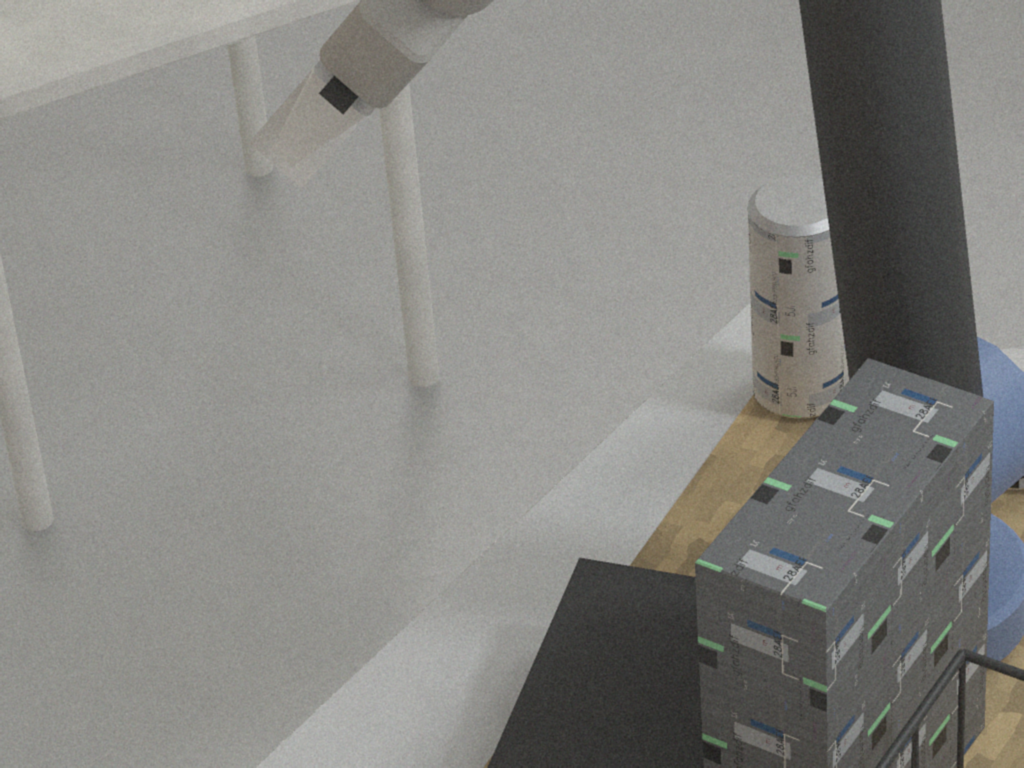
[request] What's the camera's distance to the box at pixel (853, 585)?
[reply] 1.52 m.
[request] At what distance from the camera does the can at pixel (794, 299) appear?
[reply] 1.87 m.
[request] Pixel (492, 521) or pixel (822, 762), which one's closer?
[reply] Pixel (822, 762).
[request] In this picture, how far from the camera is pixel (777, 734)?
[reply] 1.57 m.
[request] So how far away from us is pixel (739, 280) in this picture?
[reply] 3.29 m.
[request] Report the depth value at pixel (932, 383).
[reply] 1.61 m.
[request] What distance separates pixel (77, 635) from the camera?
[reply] 2.98 m.
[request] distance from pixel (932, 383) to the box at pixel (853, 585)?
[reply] 0.14 m.
